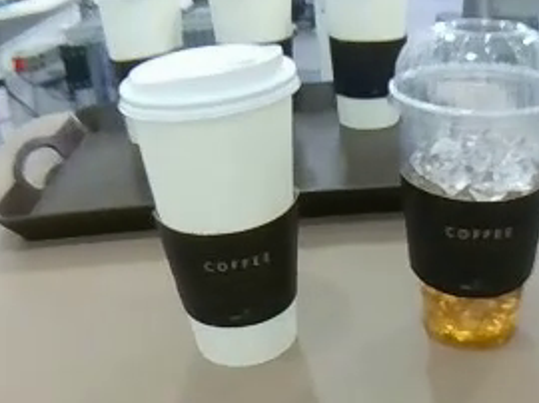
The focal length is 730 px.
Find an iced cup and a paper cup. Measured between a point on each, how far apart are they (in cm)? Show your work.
Iced cup: pixel (476, 180), depth ≈ 35.0 cm
Paper cup: pixel (214, 202), depth ≈ 34.1 cm
Gap across the image ≈ 12.7 cm
Depth gap = 35.0 - 34.1 = 0.9 cm
Total distance = √(gap across the image² + depth gap²) = √(12.7² + 0.9²) = 12.7 cm
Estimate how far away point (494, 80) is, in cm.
32.7
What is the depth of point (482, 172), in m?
0.348
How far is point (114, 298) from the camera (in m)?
0.473
